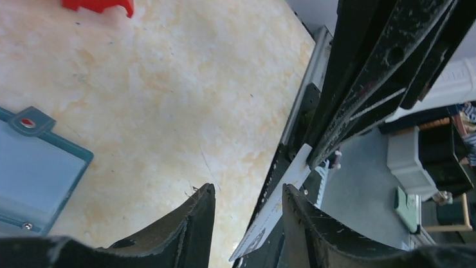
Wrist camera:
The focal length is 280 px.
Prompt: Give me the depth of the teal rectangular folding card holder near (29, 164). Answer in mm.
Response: 227

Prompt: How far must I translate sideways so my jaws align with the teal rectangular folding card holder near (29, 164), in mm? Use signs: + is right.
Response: -180

